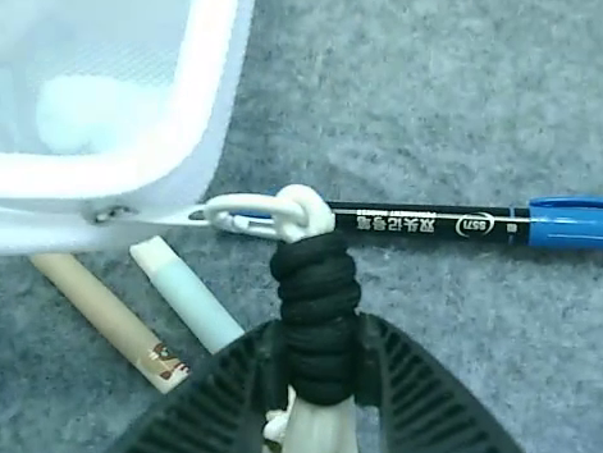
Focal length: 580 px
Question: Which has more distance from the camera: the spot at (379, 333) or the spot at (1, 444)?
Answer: the spot at (1, 444)

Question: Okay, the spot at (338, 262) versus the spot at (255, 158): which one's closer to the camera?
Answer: the spot at (338, 262)

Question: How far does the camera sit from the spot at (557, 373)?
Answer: around 0.165 m

